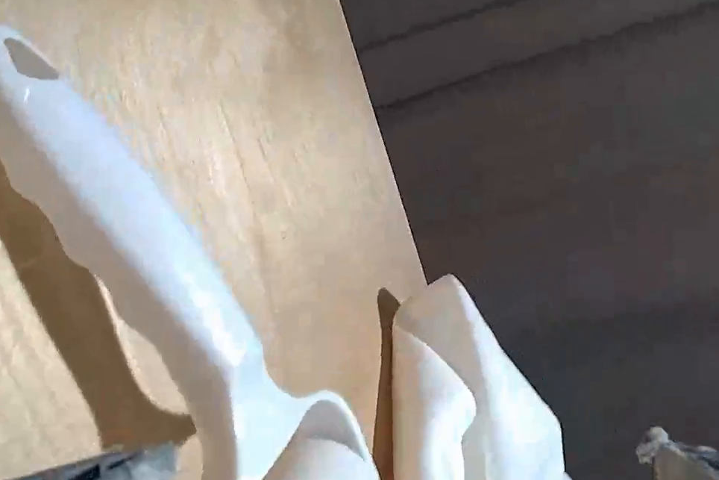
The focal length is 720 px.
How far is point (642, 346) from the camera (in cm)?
108.8
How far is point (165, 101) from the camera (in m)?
0.254
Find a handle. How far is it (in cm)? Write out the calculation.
Location: (65, 160)
Opposite edges: (65, 249), (153, 180)
Apparent size = √((153 − 65)² + (249 − 180)²) = 112 px
True size ≈ 2.6 cm
Distance = focal length × true size ÷ apparent size = 720 × 2.6 ÷ 112 = 16.7 cm
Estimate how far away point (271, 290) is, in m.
0.297
